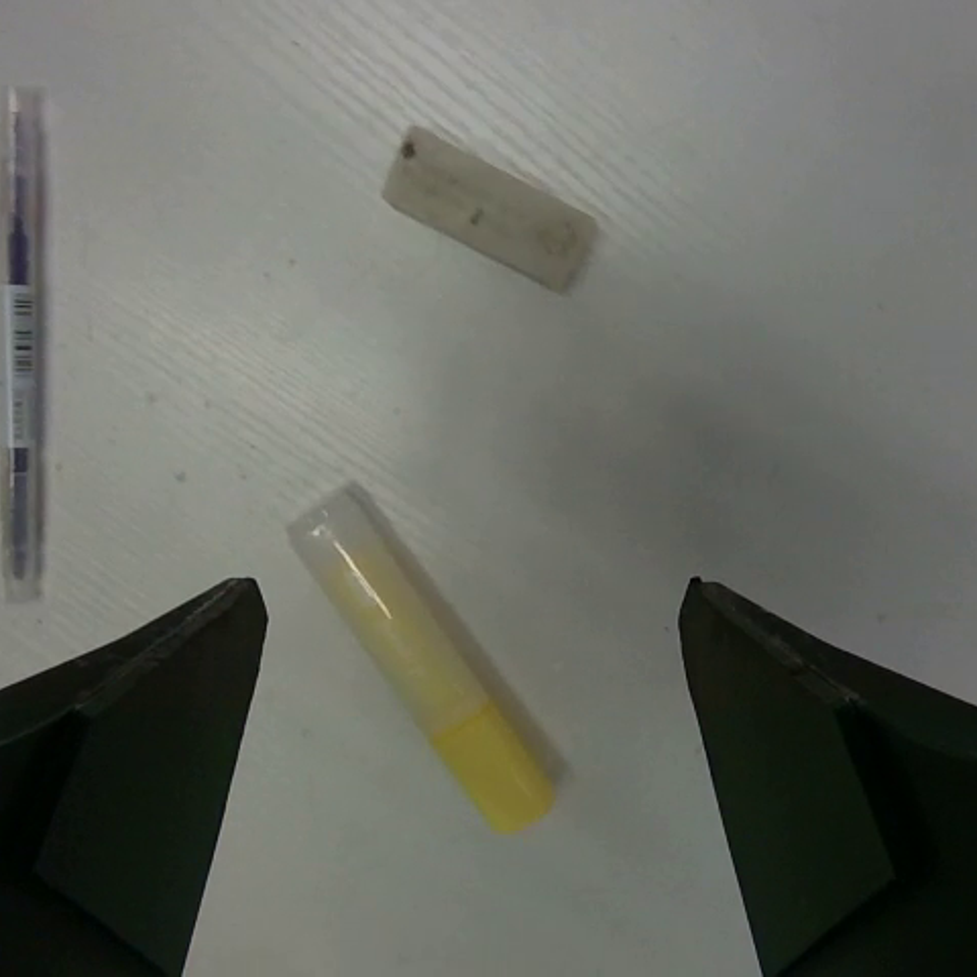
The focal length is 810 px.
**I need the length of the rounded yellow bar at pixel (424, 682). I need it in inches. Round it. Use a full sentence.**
Physically, the rounded yellow bar at pixel (424, 682) is about 5in in length.

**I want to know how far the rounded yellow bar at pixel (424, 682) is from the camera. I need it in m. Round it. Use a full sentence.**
Relative to the camera, the rounded yellow bar at pixel (424, 682) sits at a depth of 0.24m.

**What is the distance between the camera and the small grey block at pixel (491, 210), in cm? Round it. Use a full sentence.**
Seen from the camera, the small grey block at pixel (491, 210) lies at a depth of 21cm.

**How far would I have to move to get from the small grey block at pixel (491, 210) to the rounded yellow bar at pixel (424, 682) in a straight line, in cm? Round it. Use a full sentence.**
The straight-line distance between the small grey block at pixel (491, 210) and the rounded yellow bar at pixel (424, 682) is 14cm.

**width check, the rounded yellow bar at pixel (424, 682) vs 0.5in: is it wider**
yep

